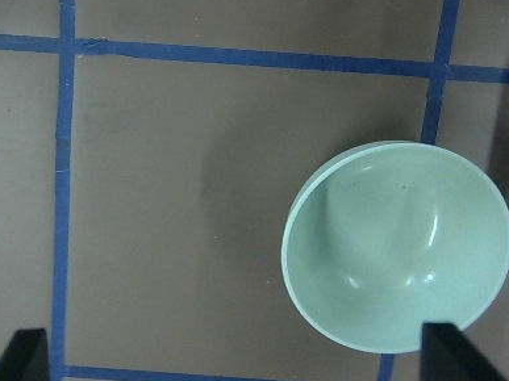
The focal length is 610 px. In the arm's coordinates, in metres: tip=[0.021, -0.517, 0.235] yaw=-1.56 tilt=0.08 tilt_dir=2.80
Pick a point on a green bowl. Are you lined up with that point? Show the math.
Green bowl: pixel (397, 242)
Going straight down, the gripper lands at: (214, 135)
Error right in the picture ≈ 0.122 m
Error up in the picture ≈ -0.076 m
Picture right, in the arm's axes = (cos(yaw), sin(yaw)) = (cos(-1.56), sin(-1.56)) = (0.011, -1.000)
Picture up, in the arm's axes = (-sin(yaw), cos(yaw)) = (1.000, 0.011)
Move = error right × picture right + error up × picture up = 0.122 × (0.011, -1.000) + (-0.076) × (1.000, 0.011) = (-0.075, -0.123) m
Target = tip + move = (0.021, -0.517) + (-0.075, -0.123) = (-0.054, -0.640) m
Length of the move = √((-0.075)² + (-0.123)²) = 0.144 m
Lined up (within 0.02 m)? 0.144 ≥ 0.02, so no
